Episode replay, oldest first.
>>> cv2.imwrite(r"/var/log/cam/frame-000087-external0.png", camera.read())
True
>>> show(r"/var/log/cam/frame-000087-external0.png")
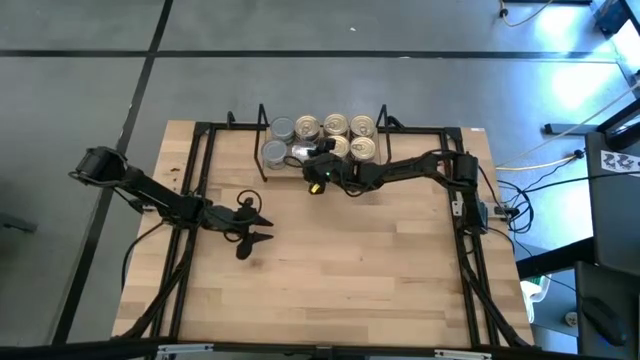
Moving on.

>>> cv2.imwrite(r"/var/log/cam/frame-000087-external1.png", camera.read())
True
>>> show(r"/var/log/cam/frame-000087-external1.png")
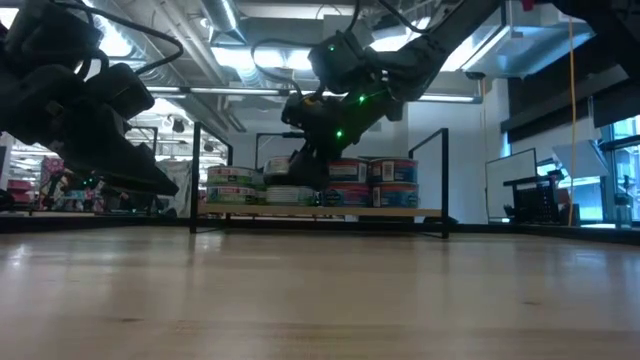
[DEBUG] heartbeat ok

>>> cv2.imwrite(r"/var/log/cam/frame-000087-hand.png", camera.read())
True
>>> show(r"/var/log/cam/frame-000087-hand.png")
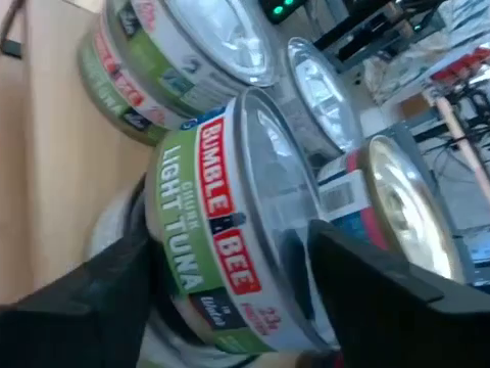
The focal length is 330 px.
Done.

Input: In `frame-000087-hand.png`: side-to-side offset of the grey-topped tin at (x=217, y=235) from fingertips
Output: The side-to-side move that centers the gripper on the grey-topped tin at (x=217, y=235) is 0.5 cm to the left.
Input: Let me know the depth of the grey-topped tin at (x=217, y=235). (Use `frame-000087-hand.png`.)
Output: The distance from the camera to the grey-topped tin at (x=217, y=235) is 8.3 cm.
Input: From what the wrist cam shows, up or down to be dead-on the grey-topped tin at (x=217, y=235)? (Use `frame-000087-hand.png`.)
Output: Going by the hand-eye camera, the hand must shift toward the grey-topped tin at (x=217, y=235) up.
